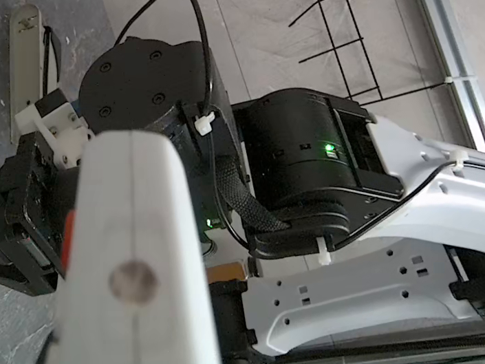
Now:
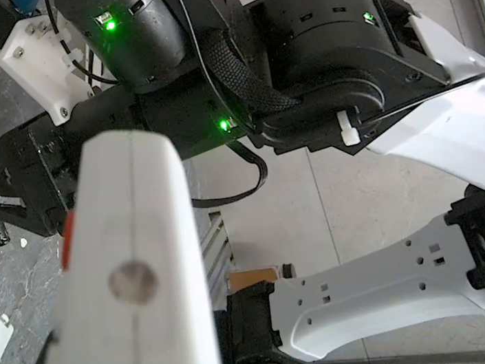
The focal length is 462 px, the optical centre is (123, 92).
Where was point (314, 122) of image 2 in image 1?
moved
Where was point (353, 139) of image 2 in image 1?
moved
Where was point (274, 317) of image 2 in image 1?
moved
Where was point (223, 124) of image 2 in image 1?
moved
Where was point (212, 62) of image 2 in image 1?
moved
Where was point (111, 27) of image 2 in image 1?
moved
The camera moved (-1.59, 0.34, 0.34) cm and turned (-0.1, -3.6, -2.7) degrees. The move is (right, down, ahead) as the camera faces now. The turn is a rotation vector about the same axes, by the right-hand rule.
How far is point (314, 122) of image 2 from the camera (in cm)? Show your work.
In image 1: it moved, so can't triangulate
Estimated depth ≈ 22.0 cm
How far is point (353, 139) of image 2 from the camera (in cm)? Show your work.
In image 1: it moved, so can't triangulate
Estimated depth ≈ 21.5 cm
